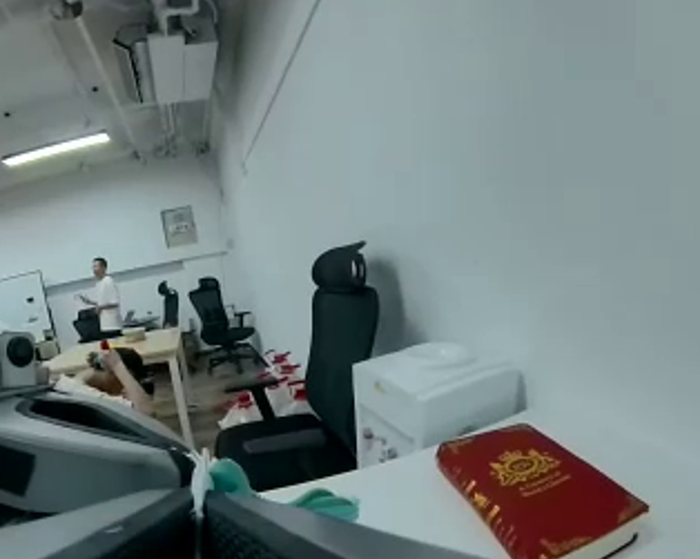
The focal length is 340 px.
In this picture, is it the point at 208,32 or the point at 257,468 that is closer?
the point at 257,468

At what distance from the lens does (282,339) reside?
9.936 ft

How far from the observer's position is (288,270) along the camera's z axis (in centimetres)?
253.6

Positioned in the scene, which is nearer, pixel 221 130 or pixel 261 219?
pixel 261 219

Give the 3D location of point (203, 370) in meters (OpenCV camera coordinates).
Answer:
(-1.813, 1.181, 3.924)

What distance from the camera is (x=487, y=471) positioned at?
479mm

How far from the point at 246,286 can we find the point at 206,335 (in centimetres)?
86.7

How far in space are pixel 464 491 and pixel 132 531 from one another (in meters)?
0.526

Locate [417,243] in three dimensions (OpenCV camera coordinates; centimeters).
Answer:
(21.7, -11.3, 114.9)

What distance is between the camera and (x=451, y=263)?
1.020 metres

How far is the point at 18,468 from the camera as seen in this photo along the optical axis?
0.213 ft

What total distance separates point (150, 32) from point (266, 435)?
2.995 meters

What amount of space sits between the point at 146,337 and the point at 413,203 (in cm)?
222.7

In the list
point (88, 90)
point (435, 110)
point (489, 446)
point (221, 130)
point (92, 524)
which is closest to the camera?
point (92, 524)

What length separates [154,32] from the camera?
2053 millimetres

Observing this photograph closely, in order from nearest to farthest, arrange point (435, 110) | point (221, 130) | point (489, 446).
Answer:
1. point (489, 446)
2. point (435, 110)
3. point (221, 130)

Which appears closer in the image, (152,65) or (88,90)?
(152,65)

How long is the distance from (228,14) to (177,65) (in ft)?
2.123

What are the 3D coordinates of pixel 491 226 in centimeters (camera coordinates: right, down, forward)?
(34.5, -12.9, 86.8)

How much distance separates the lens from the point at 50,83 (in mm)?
2437

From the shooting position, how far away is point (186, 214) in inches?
186.78

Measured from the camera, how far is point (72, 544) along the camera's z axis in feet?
0.132

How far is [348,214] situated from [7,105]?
4145mm
